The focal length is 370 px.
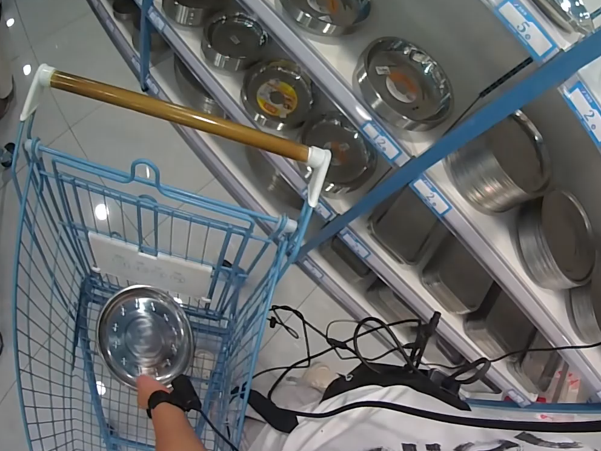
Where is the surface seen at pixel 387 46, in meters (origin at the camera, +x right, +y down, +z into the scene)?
(0.157, -0.363, 0.679)

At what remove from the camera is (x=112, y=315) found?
712 mm

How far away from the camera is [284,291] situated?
144.6 centimetres

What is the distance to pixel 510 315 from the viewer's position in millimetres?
1000

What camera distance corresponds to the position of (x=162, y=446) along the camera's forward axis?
44.1 centimetres

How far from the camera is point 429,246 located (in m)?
1.052

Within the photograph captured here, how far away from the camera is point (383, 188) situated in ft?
2.645

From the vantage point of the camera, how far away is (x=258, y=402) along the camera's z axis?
0.585 metres

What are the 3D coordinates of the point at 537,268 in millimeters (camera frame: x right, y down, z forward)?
(501, 97, 679)

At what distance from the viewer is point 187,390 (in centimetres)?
58.5

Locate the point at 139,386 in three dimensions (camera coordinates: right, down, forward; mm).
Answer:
(-319, 288, 605)

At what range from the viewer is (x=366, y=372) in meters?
0.482
